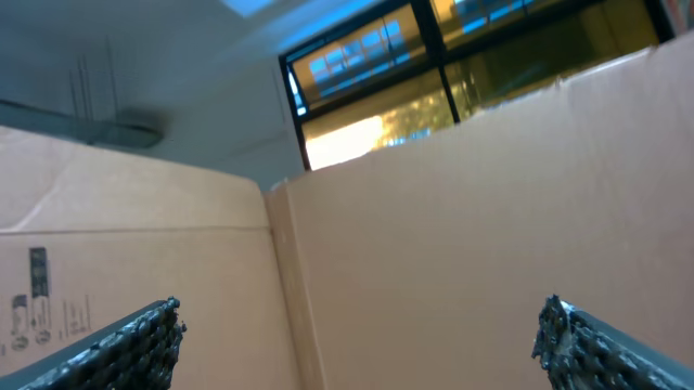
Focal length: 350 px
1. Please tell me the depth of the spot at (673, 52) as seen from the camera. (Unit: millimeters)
599 mm
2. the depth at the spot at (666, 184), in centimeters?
59.9 cm
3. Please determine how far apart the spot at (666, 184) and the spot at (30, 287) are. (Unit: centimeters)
98.5 cm
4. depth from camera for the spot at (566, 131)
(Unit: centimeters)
66.7 cm
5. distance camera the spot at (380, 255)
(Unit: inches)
32.6 in
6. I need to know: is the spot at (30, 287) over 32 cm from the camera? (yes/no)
yes
